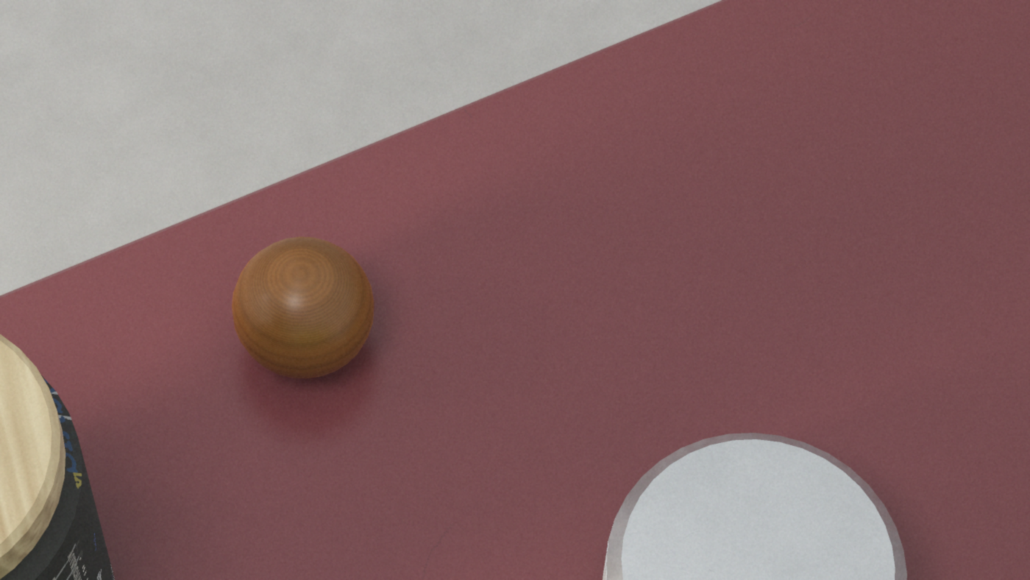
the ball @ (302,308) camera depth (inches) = 31.6
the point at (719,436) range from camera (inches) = 31.4
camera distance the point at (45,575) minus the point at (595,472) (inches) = -4.9
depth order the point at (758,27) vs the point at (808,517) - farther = point at (758,27)
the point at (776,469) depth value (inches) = 31.1
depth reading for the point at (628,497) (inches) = 31.0
